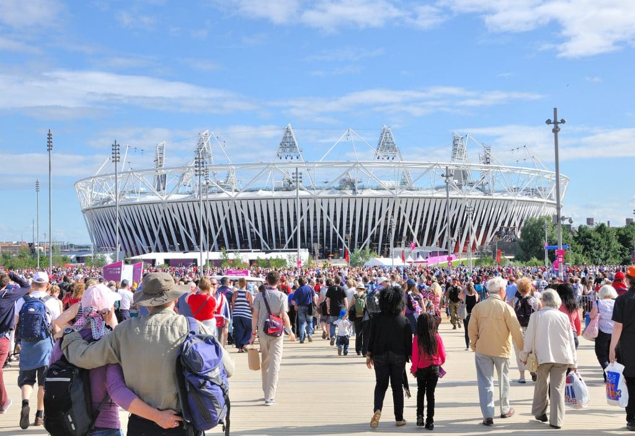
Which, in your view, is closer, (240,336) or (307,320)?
(240,336)

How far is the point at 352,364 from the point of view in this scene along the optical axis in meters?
12.7

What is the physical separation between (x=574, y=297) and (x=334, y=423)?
338 centimetres

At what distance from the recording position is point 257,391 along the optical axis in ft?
32.1

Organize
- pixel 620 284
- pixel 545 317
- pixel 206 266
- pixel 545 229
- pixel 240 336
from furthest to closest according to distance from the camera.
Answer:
pixel 545 229 → pixel 206 266 → pixel 240 336 → pixel 620 284 → pixel 545 317

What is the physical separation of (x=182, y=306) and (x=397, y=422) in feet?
14.0

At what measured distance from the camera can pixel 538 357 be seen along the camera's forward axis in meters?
7.12

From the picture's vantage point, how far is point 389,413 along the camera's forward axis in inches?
315

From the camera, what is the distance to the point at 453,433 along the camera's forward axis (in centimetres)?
683

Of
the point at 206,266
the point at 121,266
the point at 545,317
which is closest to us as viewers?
the point at 545,317

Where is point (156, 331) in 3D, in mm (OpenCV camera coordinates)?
(-895, 632, 3842)

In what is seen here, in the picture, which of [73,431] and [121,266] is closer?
[73,431]

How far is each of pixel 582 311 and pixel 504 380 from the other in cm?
1251

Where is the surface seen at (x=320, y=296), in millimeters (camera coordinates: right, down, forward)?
(70, 1966, 17234)

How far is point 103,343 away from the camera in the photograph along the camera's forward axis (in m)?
3.88

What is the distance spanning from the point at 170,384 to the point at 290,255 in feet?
205

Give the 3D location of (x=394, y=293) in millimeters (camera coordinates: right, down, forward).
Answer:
(808, 792, 7227)

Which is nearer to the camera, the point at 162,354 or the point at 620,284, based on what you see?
the point at 162,354

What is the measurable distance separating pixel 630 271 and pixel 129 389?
529 centimetres

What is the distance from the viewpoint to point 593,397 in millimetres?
8797

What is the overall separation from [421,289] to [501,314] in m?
10.6

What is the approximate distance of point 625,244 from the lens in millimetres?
79312

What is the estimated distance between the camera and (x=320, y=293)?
17.2m
